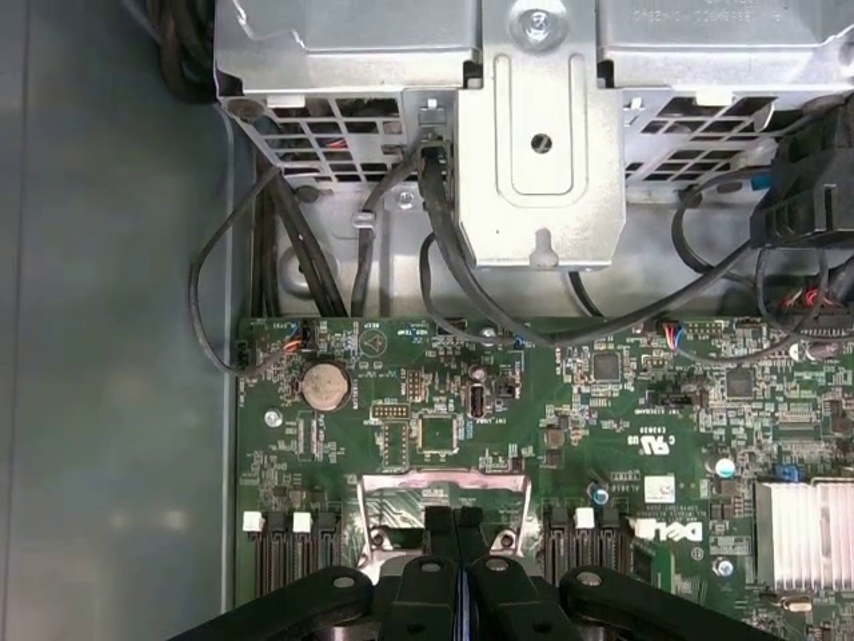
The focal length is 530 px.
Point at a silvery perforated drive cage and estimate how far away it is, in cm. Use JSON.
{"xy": [577, 107], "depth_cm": 15.4}
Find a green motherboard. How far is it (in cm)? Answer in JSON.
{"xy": [657, 461], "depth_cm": 22.8}
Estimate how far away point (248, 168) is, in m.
0.238
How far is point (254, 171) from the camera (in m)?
0.240
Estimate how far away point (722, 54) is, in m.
0.156
